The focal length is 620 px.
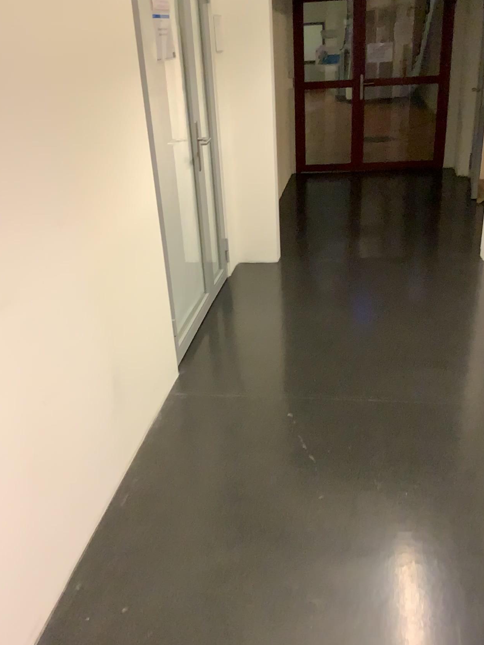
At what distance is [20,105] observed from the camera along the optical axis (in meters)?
1.68

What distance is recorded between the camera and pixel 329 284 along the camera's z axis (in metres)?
4.23

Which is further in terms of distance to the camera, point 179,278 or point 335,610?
point 179,278

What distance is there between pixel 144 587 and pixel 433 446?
4.21 ft

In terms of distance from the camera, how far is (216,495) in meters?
2.32

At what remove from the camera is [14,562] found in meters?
1.69

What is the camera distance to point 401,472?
2378mm

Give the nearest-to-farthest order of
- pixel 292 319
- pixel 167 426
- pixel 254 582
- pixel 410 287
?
pixel 254 582
pixel 167 426
pixel 292 319
pixel 410 287

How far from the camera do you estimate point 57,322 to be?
191 cm

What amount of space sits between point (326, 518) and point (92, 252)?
4.11 feet

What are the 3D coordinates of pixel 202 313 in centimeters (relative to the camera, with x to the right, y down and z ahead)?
(-25, -6, 388)

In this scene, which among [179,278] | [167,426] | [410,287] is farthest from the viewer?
[410,287]

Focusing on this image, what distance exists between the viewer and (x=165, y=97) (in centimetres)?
319

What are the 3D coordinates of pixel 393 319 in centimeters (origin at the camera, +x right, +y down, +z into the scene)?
(91, -2, 367)

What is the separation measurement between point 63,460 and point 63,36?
4.35 ft

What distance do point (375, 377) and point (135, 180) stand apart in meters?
1.49

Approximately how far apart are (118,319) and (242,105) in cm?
239

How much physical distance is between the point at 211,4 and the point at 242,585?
358 centimetres

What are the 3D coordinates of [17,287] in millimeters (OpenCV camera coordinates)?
(-608, -94, 1680)

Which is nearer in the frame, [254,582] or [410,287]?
[254,582]

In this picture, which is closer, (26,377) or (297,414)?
(26,377)

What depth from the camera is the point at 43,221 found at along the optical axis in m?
1.81

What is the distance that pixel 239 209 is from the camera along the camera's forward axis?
4.55 metres
